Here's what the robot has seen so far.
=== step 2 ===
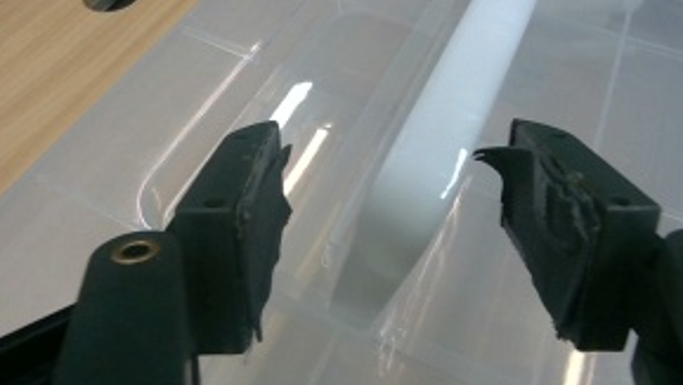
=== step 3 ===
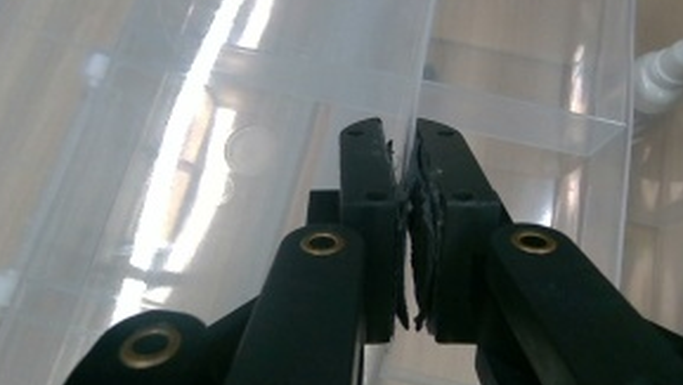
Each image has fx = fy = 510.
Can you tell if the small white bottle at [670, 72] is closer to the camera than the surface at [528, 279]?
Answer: no
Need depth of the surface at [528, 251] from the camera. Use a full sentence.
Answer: The photo places the surface at [528, 251] at a depth of 73 millimeters.
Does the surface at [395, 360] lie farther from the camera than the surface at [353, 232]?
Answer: yes
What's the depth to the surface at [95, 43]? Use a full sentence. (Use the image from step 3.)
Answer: The surface at [95, 43] appears at a camera distance of 339 millimeters.
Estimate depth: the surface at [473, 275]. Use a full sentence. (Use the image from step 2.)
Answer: The estimated depth of the surface at [473, 275] from the camera is 306 millimeters.
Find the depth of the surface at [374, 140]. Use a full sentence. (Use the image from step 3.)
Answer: Looking through the camera, the surface at [374, 140] is about 110 millimeters away.
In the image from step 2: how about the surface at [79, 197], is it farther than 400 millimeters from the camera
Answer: no
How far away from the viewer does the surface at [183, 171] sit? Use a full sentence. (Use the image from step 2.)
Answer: The range from the camera to the surface at [183, 171] is 349 millimeters.
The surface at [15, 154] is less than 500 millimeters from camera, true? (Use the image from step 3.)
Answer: yes
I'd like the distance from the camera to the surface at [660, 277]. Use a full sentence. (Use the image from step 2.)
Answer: The z-distance from the camera to the surface at [660, 277] is 73 millimeters.
